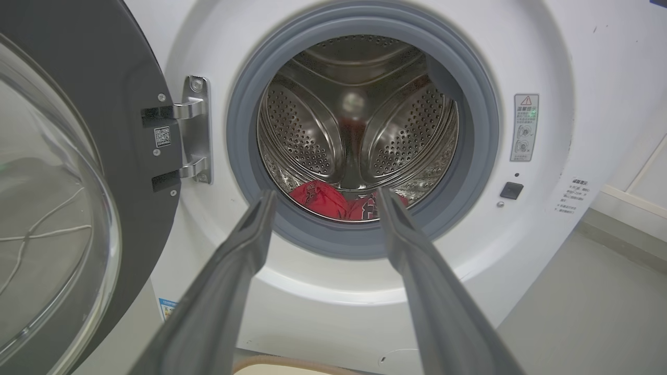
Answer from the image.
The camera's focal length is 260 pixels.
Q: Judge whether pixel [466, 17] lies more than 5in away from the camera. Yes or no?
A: Yes
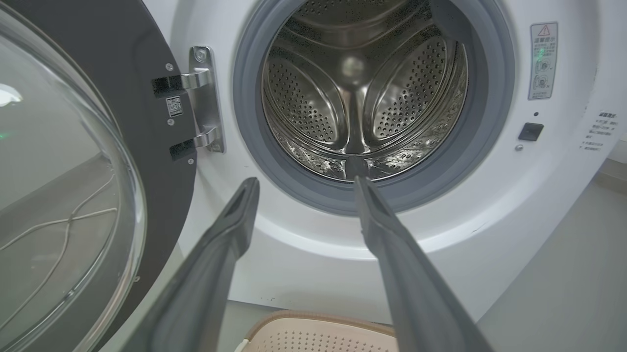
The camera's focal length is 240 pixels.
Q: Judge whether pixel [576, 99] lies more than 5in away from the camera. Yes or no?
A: Yes
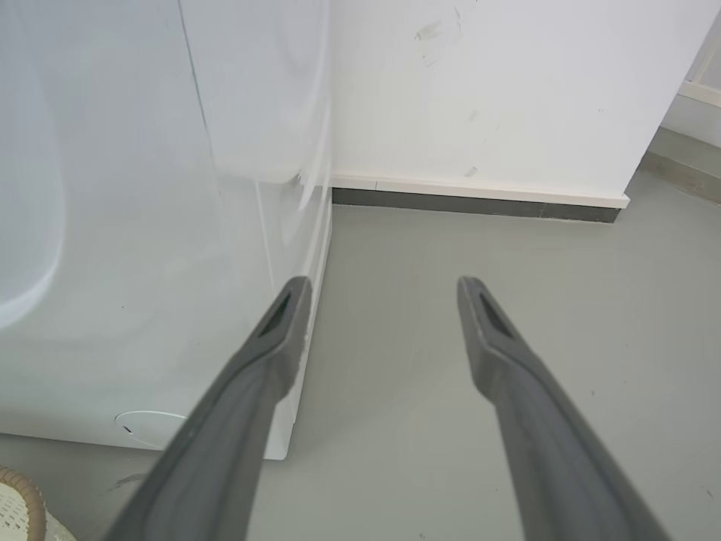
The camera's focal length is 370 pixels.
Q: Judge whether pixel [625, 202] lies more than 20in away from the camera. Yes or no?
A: Yes
